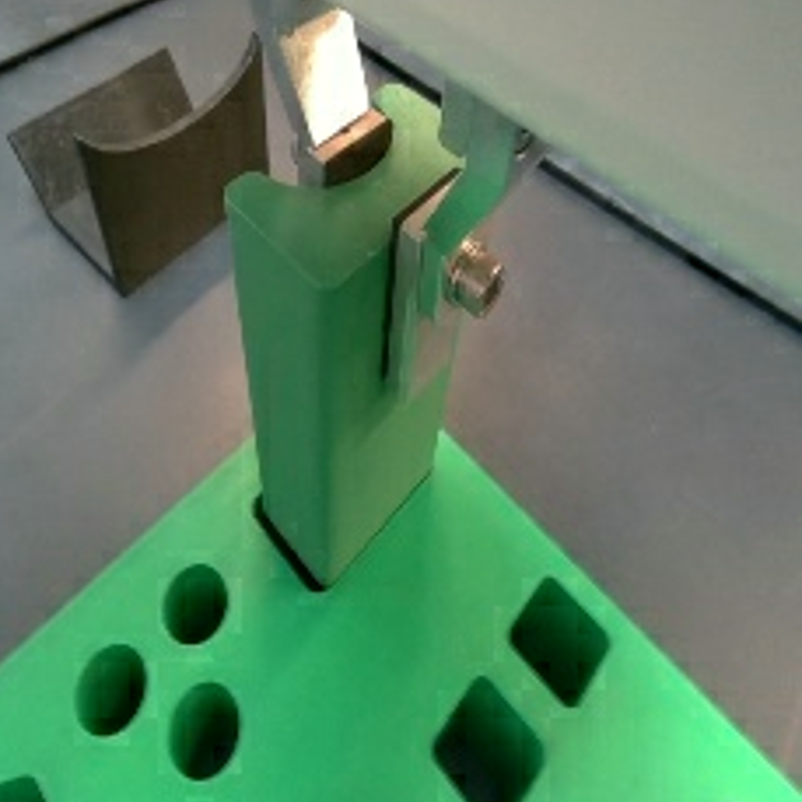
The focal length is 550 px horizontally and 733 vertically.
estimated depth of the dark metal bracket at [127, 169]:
29.1 centimetres.
